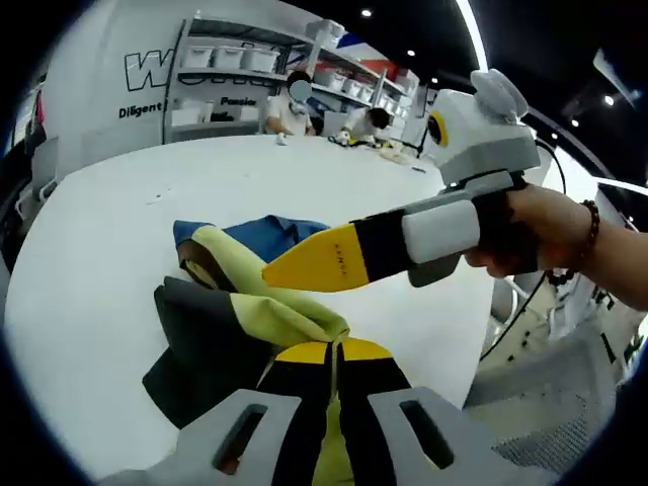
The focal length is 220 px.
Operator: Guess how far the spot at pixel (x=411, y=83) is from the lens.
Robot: 3.56 metres
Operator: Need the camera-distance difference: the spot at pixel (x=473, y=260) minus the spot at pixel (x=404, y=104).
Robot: -3.77 metres
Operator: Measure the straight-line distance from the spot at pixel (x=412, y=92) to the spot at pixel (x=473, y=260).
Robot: 5.44 metres
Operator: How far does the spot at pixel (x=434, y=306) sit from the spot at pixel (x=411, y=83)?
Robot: 5.19 metres
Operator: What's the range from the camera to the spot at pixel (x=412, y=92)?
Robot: 3.84 metres
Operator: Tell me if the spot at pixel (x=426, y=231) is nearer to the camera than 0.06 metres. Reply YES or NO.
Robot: NO
